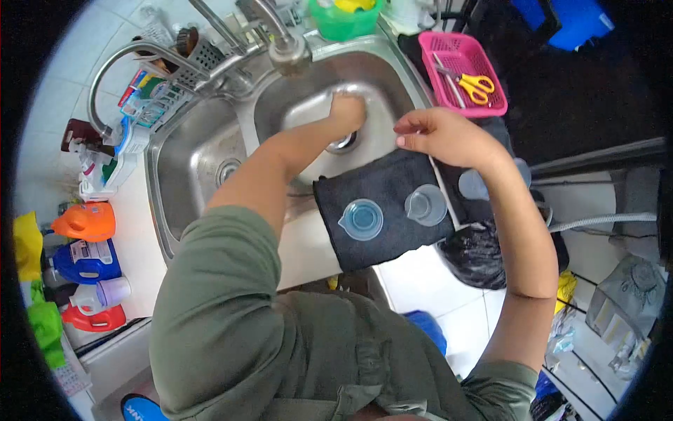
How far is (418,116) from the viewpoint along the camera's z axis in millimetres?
220

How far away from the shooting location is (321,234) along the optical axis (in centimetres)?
35.4

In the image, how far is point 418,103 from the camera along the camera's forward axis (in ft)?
1.140

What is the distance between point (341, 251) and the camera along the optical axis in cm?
35.3

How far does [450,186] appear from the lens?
327 mm

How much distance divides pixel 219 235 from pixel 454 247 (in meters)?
0.986

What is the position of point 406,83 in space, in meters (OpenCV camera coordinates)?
(0.120, -0.261, 0.349)

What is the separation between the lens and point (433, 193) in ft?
0.902

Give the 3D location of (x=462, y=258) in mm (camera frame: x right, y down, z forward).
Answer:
(561, 198, 909)

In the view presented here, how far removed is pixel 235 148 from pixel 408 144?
1.768 feet

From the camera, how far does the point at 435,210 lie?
27.6 cm

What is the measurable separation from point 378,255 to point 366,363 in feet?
0.612

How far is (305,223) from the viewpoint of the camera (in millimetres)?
354

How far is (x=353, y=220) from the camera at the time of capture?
0.287 meters

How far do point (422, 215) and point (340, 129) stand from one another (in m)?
0.219

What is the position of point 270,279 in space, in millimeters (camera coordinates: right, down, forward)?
(-64, 54, 172)
